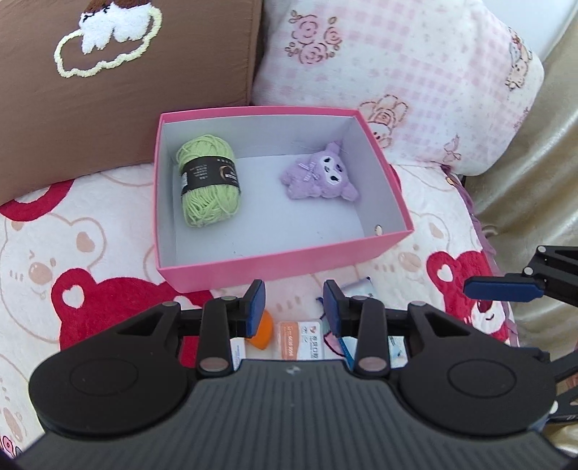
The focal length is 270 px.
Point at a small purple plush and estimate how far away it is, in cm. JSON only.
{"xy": [320, 174], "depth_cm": 39.4}
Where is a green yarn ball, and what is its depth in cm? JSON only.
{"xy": [208, 181], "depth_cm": 31.1}
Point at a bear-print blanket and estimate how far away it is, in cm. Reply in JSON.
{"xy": [83, 260], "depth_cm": 28.7}
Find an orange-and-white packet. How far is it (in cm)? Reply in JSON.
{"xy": [300, 340], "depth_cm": 29.3}
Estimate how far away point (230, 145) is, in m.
0.383
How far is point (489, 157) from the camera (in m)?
0.512
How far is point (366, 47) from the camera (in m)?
0.299
